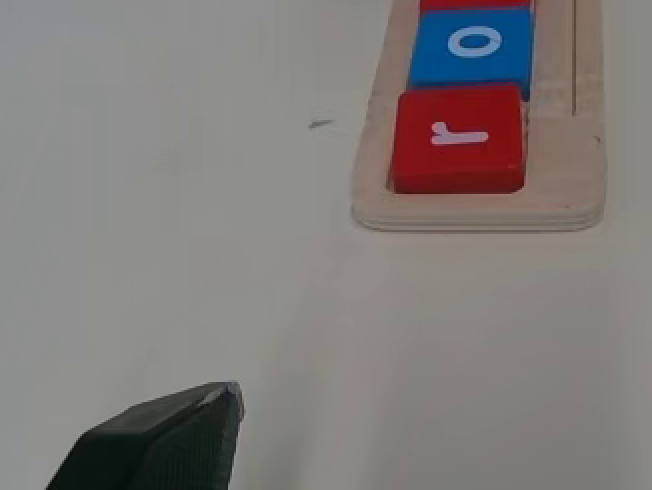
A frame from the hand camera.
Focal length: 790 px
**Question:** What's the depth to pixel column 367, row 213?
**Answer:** 21.0 centimeters

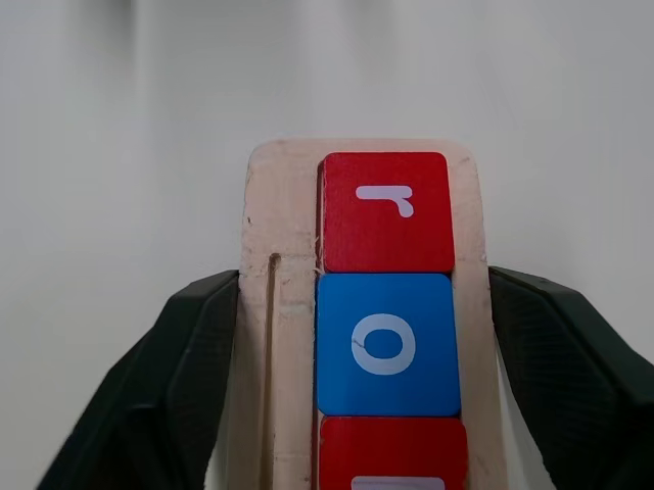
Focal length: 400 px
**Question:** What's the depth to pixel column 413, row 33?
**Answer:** 14.7 centimeters

